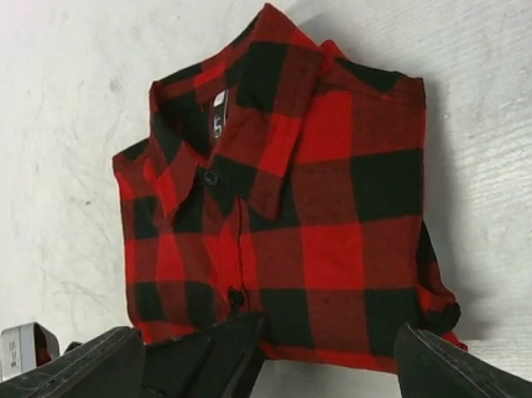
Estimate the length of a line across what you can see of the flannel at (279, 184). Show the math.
Real size ≈ 21.3 cm
Edge pixels: (262, 9), (298, 360)
Size in the image = √((298 - 262)² + (360 - 9)²) = 353 px
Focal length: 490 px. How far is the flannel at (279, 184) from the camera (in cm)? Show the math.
Depth = focal length · real size / size in the image = 490 · 21.3 / 353 = 29.6 cm
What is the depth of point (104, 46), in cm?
47.1
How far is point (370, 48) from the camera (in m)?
0.293
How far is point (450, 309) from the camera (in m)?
0.254
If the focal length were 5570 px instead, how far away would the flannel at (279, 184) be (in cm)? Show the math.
Depth = focal length · real size / size in the image = 5570 · 21.3 / 353 = 336.1 cm
